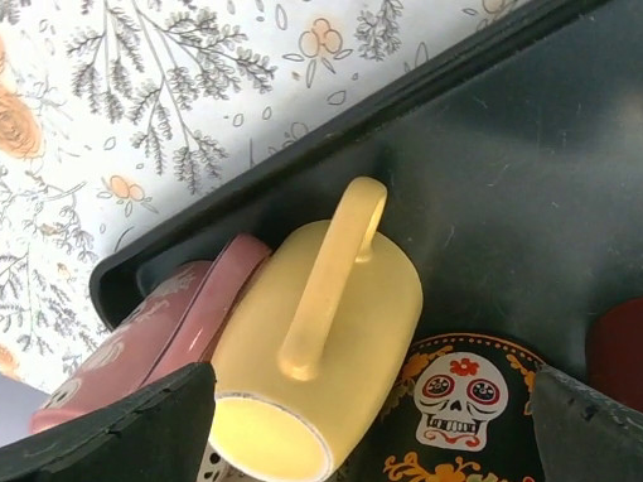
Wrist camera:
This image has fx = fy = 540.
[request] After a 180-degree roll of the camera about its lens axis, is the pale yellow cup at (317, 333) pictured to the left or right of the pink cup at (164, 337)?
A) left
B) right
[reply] A
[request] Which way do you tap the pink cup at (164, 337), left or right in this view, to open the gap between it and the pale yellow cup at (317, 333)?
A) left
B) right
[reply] A
